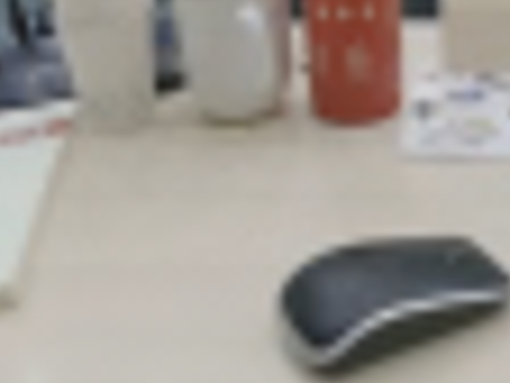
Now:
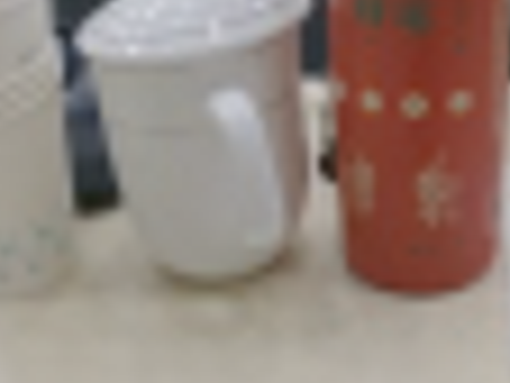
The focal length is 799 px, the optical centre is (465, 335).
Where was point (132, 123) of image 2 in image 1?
[194, 26]
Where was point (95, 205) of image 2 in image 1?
[165, 87]
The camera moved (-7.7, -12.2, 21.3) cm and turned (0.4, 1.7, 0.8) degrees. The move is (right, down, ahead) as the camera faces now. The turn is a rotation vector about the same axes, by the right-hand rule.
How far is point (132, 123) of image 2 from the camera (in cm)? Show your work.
In image 1: (194, 26)
Lens distortion: too large to triangulate
Estimated depth ~ 25.7 cm
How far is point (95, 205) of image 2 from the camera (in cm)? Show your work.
In image 1: (165, 87)
Lens distortion: too large to triangulate
Estimated depth ~ 35.8 cm
